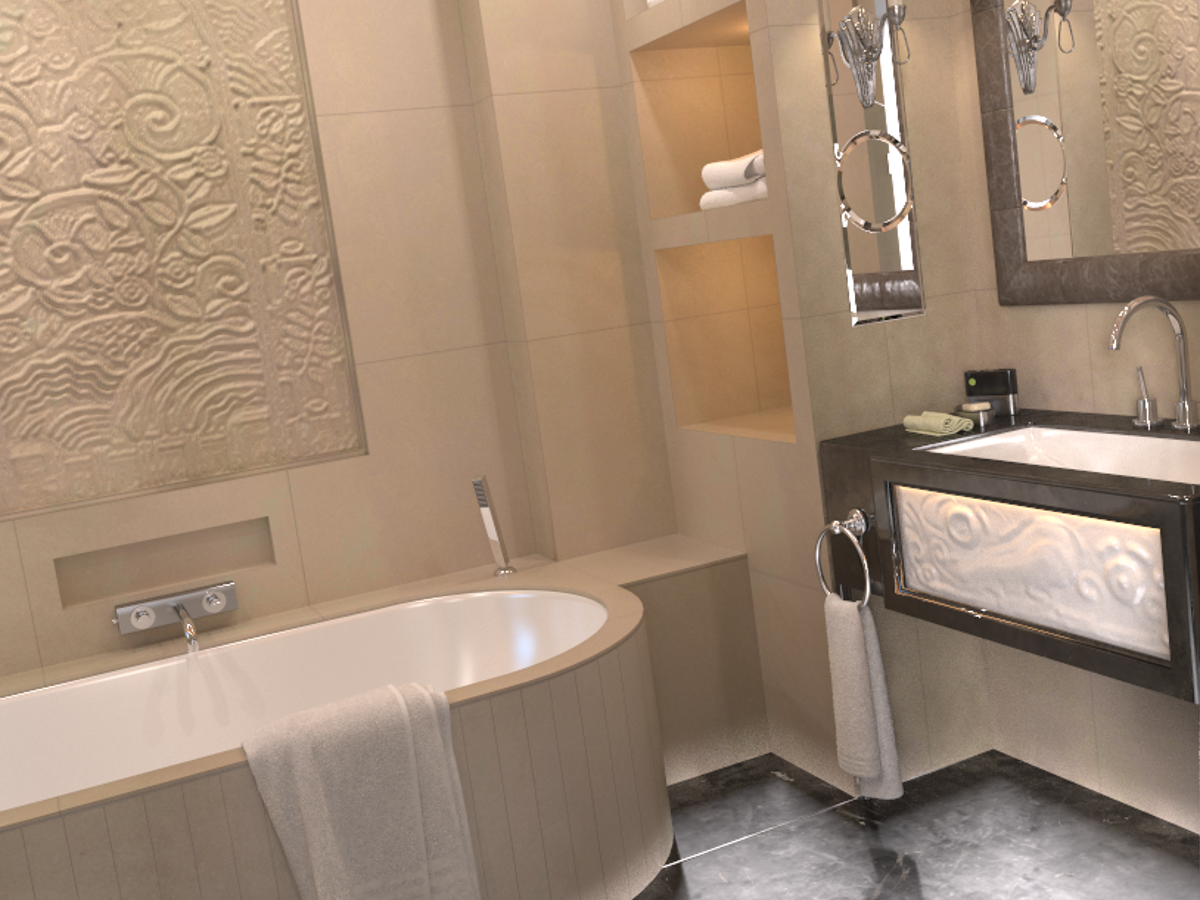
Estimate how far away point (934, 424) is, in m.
2.876
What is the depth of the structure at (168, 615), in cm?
313.6
